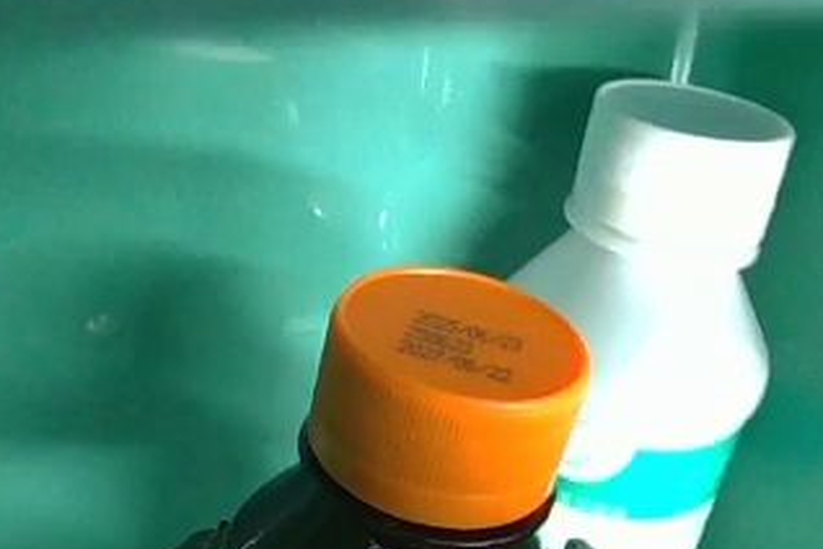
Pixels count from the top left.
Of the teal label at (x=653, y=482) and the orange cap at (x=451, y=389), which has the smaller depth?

The orange cap

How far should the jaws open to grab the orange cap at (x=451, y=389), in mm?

Roughly 27 millimetres

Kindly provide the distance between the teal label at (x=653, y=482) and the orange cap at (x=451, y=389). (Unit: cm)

Roughly 6.8 centimetres

